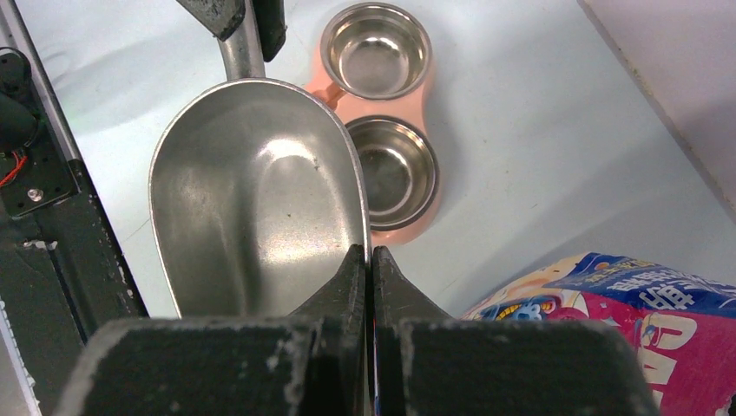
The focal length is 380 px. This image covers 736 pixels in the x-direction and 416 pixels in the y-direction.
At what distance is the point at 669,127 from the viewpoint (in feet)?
1.72

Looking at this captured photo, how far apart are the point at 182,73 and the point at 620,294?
520mm

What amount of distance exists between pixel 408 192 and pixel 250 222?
11.99 inches

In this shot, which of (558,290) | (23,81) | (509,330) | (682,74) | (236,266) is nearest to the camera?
(509,330)

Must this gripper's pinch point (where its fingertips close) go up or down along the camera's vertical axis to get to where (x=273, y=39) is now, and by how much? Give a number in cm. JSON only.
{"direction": "up", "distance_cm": 8.3}

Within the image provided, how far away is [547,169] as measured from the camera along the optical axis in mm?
489

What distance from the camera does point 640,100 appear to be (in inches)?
20.65

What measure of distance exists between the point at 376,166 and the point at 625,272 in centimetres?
28.1

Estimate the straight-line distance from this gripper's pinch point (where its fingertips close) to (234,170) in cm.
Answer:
6.6

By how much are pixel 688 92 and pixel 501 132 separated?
25.5 cm

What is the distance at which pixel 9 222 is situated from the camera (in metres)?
0.41

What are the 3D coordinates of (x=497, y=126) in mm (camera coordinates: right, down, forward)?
(168, -110, 496)

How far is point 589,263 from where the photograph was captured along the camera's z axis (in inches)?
12.26

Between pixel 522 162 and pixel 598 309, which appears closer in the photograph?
pixel 598 309

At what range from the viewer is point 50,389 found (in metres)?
0.38

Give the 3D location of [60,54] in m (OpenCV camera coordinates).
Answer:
(-0.394, -0.196, 0.467)

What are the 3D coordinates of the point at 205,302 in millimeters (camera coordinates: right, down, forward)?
(-66, 37, 147)

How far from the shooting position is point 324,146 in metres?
0.15

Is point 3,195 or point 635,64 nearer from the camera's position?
point 3,195

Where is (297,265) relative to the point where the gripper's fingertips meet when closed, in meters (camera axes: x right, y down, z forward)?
(-0.031, 0.007, 0.011)

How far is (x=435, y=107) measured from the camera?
495 mm

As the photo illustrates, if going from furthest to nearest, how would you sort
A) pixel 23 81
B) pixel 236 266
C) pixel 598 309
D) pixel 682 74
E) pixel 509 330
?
pixel 682 74
pixel 23 81
pixel 598 309
pixel 236 266
pixel 509 330

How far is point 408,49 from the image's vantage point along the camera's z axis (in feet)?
1.56

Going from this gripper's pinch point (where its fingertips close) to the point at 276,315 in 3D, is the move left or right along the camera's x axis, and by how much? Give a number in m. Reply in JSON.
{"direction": "left", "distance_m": 0.040}

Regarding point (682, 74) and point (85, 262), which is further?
point (682, 74)

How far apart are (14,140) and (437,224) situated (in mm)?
483

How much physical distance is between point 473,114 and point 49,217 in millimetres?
527
